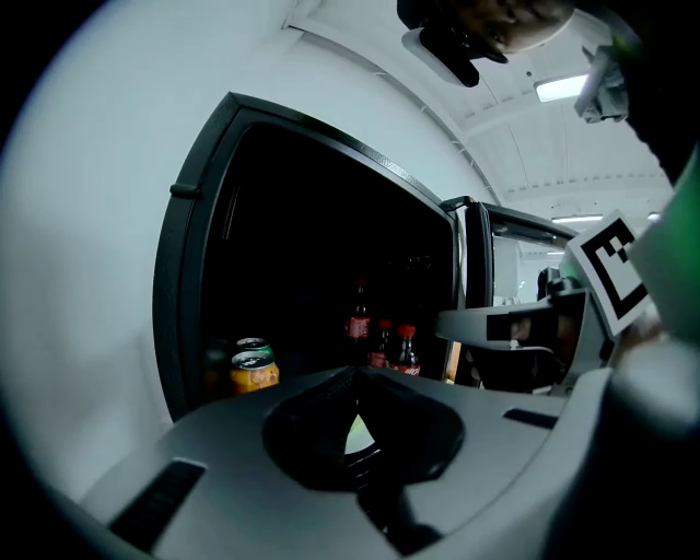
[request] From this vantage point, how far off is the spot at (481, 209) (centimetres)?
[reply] 21.3
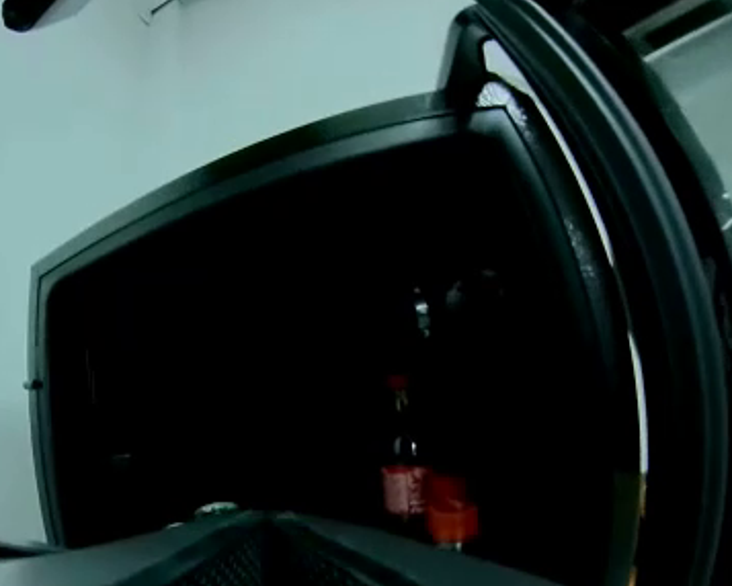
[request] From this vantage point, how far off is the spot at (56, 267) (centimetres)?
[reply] 17.9
